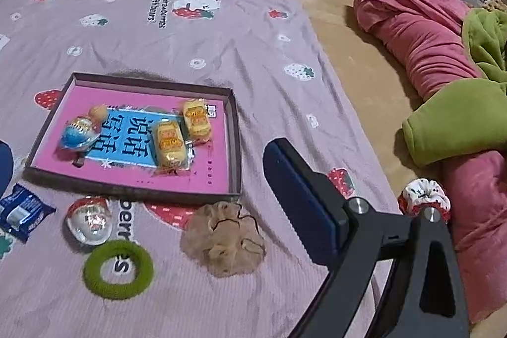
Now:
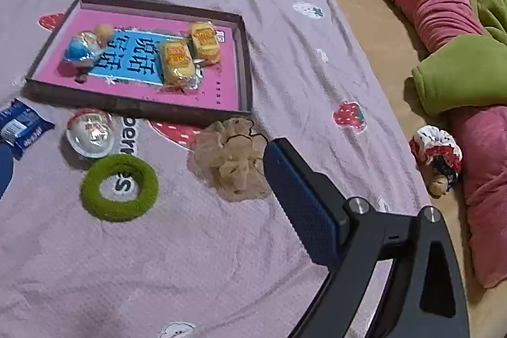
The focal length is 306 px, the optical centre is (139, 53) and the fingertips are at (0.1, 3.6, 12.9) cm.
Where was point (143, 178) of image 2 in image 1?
[139, 261]
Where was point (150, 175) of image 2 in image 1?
[145, 259]
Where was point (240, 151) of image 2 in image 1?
[228, 236]
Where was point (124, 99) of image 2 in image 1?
[120, 185]
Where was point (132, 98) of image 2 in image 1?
[127, 185]
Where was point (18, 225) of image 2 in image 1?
[28, 302]
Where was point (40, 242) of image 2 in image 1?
[49, 318]
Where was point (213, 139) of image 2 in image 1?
[203, 223]
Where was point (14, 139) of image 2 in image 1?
[18, 225]
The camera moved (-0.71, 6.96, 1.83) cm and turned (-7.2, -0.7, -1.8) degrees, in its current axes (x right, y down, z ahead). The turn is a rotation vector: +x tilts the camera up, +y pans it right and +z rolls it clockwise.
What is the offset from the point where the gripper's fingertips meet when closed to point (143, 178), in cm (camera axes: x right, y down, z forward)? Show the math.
In image 1: (139, 261)
Lens distortion: too large to triangulate
Depth ~ 30.0 cm
Right of the camera ~ 0.3 cm
Down from the camera ~ 13.0 cm
From the fingertips = (right, down, depth) - fingertips = (0.3, 13.0, 30.0) - (0.1, 3.6, 12.9) = (0.2, 9.4, 17.1) cm
Is that point where the fingertips would close? no
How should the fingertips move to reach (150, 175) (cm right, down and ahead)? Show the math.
In image 1: (145, 259)
Lens distortion: too large to triangulate
Depth ~ 29.5 cm
Right of the camera ~ 1.0 cm
Down from the camera ~ 12.5 cm
From the fingertips = (right, down, depth) - fingertips = (1.0, 12.5, 29.5) - (0.1, 3.6, 12.9) = (0.9, 8.9, 16.6) cm
Is that point where the fingertips would close? no
